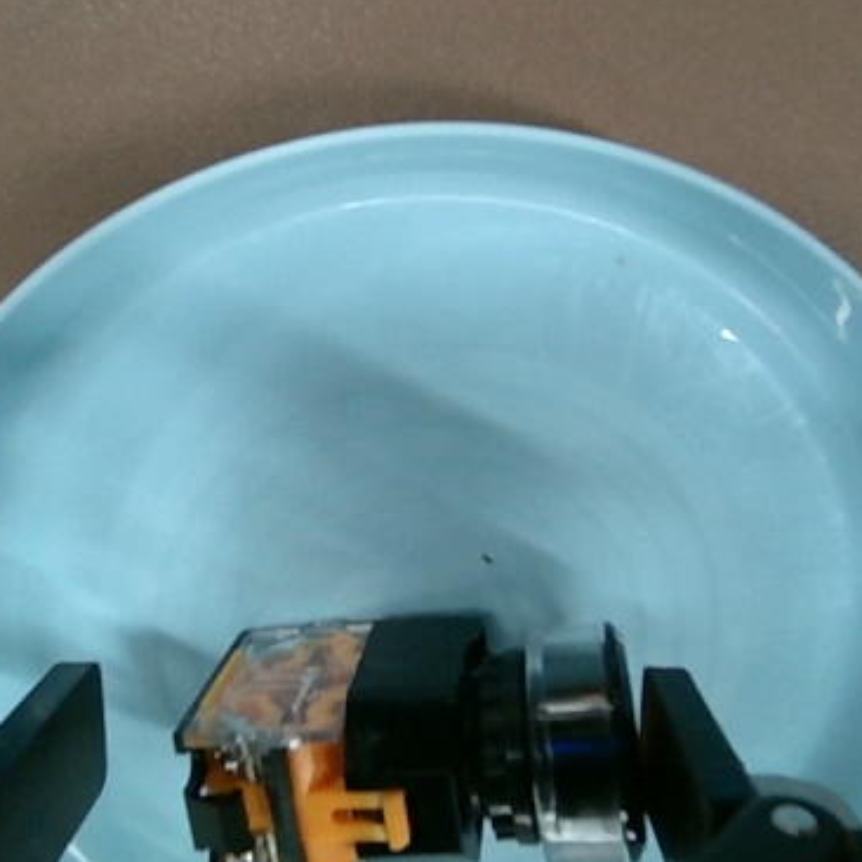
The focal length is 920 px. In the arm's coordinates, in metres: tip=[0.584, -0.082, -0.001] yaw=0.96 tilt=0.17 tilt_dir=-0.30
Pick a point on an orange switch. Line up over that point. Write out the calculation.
Orange switch: pixel (408, 754)
Where the gripper would land: (371, 717)
Offset right in the image ~ 0.006 m
Offset up in the image ~ 0.016 m (measured parallel to the ground, though from here the point appears below the landing spot)
Image right, in the arm's axes = (cos(yaw), sin(yaw)) = (cos(0.96), sin(0.96)) = (0.574, 0.819)
Image up, in the arm's axes = (-sin(yaw), cos(yaw)) = (-0.819, 0.574)
Move = offset right * image right + offset up * image up = 0.006 * (0.574, 0.819) + 0.016 * (-0.819, 0.574) = (-0.010, 0.014) m
Target = tip + move = (0.584, -0.082) + (-0.010, 0.014) = (0.574, -0.068) m
Distance to move = sqrt((-0.010)**2 + 0.014**2) = 0.017 m
Lined up already (within 0.02 m)? 0.017 < 0.02, so yes
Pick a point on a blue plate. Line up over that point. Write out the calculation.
Blue plate: pixel (425, 363)
Where the gripper would land: (371, 717)
Offset right in the image ~ 0.010 m
Offset up in the image ~ 0.066 m
Image right, in the arm's axes = (cos(yaw), sin(yaw)) = (cos(0.96), sin(0.96)) = (0.574, 0.819)
Image up, in the arm's axes = (-sin(yaw), cos(yaw)) = (-0.819, 0.574)
Move = offset right * image right + offset up * image up = 0.010 * (0.574, 0.819) + 0.066 * (-0.819, 0.574) = (-0.048, 0.046) m
Target = tip + move = (0.584, -0.082) + (-0.048, 0.046) = (0.536, -0.036) m
Distance to move = sqrt((-0.048)**2 + 0.046**2) = 0.066 m
Lined up already (within 0.02 m)? 0.066 >= 0.02, so no
